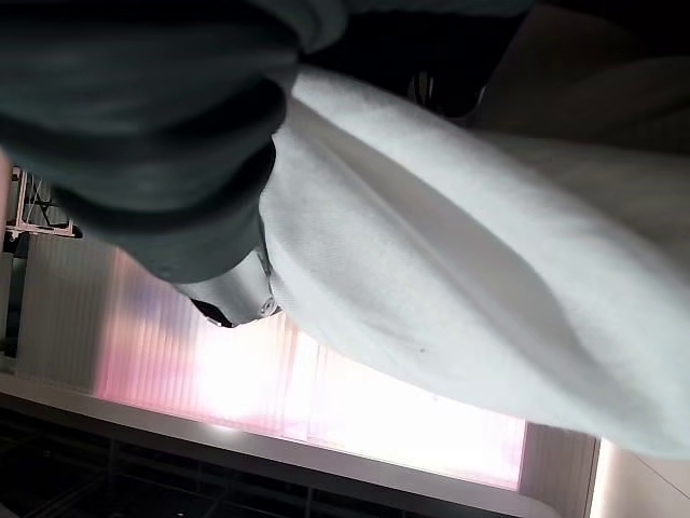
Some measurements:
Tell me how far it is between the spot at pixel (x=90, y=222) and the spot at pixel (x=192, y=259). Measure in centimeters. 2.5
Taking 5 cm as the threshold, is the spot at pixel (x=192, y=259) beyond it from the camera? Yes.
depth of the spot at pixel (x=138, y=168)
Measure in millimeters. 65
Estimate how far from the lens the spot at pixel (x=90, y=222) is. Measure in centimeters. 7.9
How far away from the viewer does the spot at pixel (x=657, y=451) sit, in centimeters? 11.5
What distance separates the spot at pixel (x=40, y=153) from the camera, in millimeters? 61
